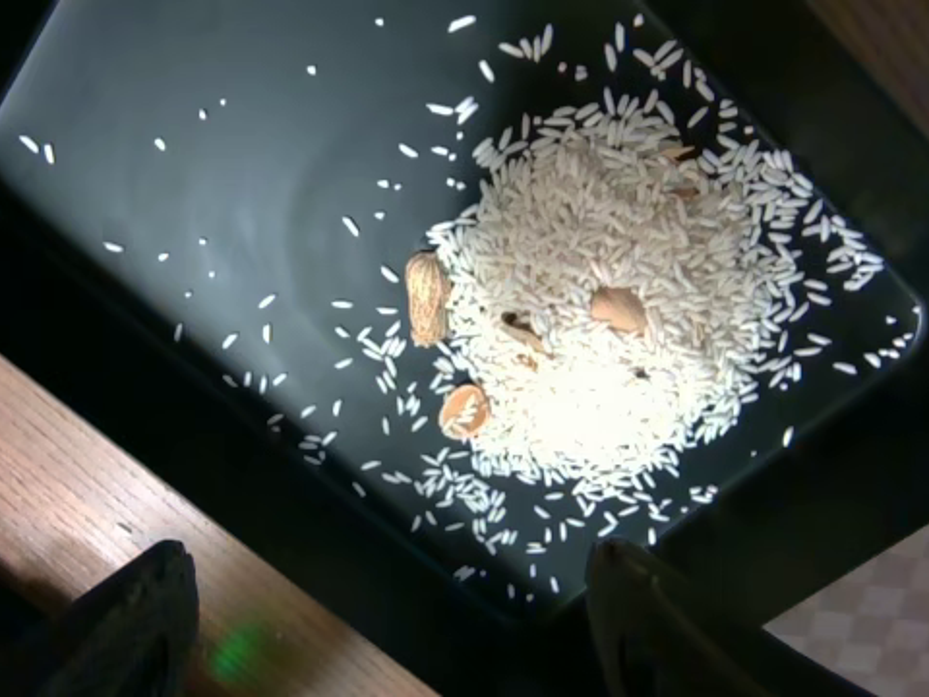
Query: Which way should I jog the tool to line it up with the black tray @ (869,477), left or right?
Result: Confirmed: right.
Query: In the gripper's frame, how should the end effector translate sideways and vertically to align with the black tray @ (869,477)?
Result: You'd move 0.136 m to the right and 0.037 m down.
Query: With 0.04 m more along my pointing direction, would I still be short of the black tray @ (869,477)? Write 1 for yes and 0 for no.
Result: 1
